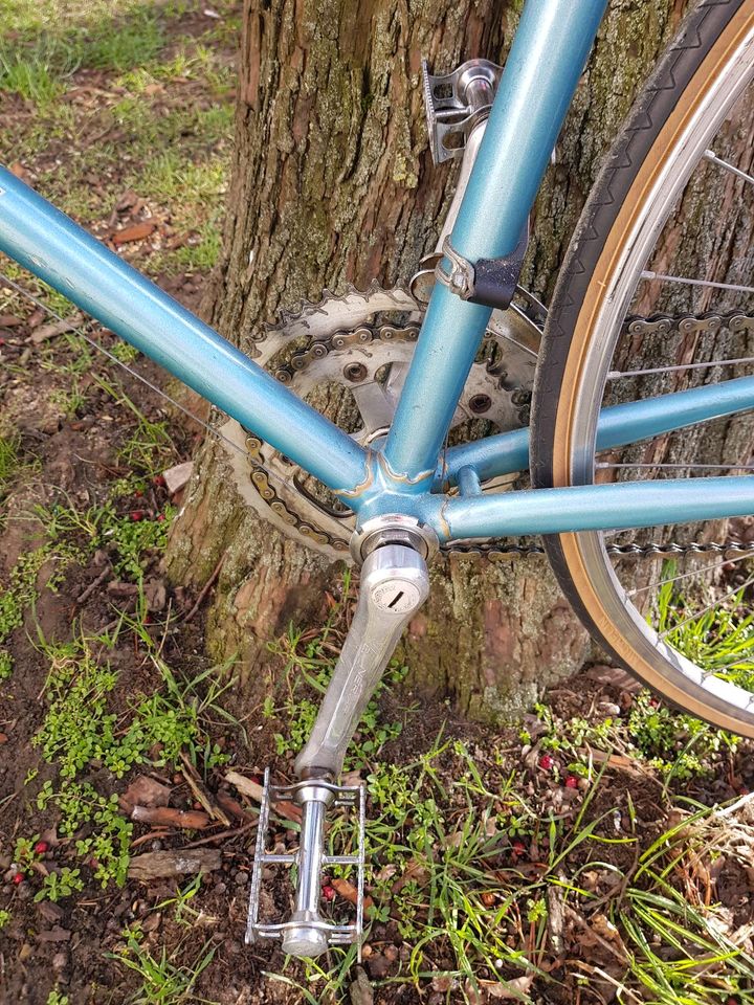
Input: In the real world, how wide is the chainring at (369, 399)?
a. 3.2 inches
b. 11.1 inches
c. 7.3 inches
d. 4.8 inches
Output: c
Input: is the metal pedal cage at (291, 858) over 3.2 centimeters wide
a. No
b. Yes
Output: b
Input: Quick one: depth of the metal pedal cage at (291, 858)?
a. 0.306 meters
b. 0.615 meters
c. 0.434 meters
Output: b
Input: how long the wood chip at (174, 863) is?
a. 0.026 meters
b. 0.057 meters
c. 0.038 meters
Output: b
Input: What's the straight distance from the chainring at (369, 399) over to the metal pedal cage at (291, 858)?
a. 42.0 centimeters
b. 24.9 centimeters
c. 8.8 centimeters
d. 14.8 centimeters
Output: b
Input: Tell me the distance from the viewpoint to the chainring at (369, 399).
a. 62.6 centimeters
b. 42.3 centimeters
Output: a
